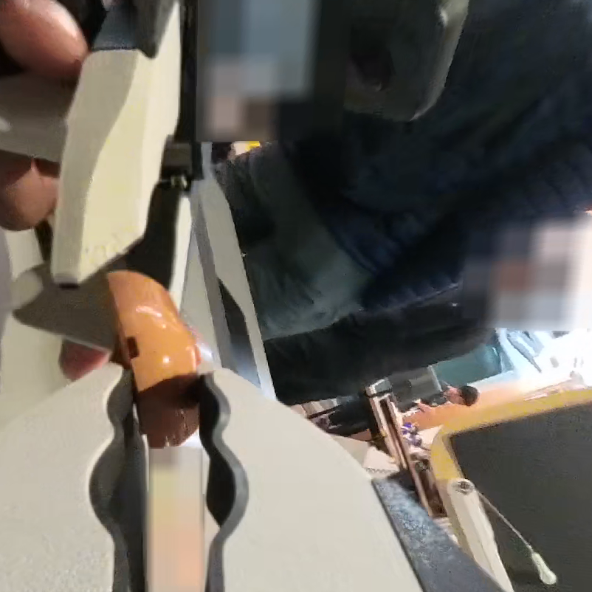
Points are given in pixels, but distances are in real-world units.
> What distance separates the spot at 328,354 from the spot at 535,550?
I get 123.2 centimetres.
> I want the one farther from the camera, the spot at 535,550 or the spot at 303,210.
The spot at 303,210 is more distant.
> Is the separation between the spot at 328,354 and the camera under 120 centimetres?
Nope
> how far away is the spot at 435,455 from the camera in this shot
It's 56.0 centimetres away.
